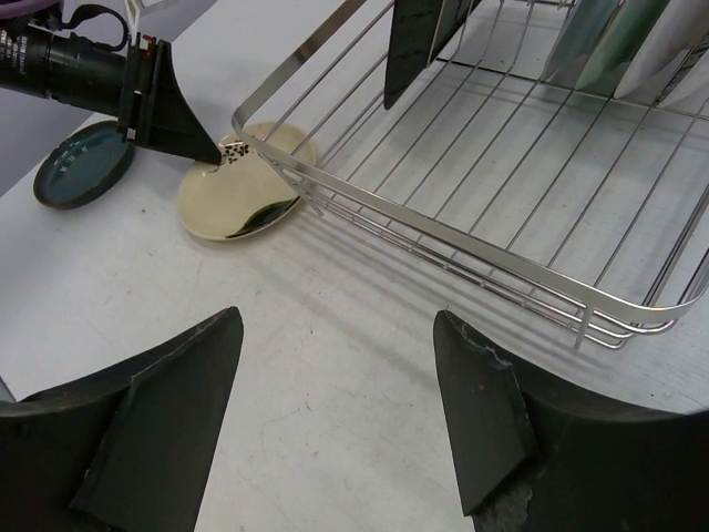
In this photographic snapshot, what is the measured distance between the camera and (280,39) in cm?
57.8

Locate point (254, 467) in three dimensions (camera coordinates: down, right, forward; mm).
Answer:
(135, -70, 299)

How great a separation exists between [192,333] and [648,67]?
316mm

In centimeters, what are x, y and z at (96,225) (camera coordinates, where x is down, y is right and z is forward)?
(-5.3, -29.2, 48.7)

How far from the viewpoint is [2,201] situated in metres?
0.574

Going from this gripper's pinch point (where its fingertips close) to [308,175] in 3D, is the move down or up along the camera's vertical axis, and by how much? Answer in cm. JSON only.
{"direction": "up", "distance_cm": 8.0}

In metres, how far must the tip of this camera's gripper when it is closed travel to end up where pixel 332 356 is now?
0.181

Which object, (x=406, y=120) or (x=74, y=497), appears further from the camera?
(x=406, y=120)

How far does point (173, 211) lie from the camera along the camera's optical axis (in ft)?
1.519

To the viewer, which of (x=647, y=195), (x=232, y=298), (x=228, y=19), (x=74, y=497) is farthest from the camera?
(x=228, y=19)

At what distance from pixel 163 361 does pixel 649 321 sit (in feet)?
0.618

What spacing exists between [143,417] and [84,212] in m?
0.520

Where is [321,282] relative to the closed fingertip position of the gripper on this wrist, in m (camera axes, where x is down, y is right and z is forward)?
(-0.009, -0.021, 0.211)

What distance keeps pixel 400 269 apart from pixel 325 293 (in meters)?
0.064

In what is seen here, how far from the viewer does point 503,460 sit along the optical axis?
0.278ft

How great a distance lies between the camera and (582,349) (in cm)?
27.8

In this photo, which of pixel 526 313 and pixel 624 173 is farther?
pixel 624 173

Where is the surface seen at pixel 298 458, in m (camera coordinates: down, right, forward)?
(0.126, -0.038, 0.293)

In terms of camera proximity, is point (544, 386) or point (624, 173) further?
point (624, 173)

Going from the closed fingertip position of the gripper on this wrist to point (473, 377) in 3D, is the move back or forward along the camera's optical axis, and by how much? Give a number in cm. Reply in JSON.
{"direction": "back", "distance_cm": 4.4}

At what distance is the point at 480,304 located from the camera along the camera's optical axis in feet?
1.025

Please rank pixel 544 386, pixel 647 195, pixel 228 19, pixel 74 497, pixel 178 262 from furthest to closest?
pixel 228 19 > pixel 178 262 > pixel 647 195 > pixel 544 386 > pixel 74 497

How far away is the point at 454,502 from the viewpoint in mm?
254

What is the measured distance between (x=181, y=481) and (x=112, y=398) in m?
0.037

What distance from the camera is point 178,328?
379 mm

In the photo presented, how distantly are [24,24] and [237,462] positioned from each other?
0.390 m

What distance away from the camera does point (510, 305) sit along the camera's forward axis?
0.306 m
